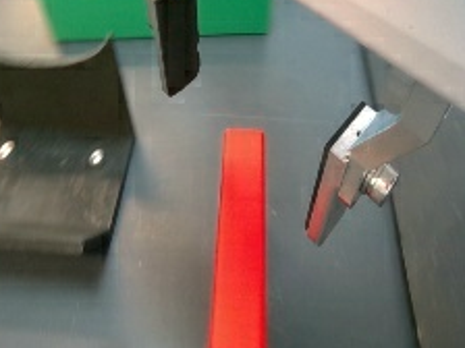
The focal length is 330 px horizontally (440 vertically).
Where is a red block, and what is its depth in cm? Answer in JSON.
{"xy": [239, 317], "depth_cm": 14.3}
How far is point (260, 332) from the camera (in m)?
0.140
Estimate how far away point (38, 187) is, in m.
0.246
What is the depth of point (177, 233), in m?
0.236
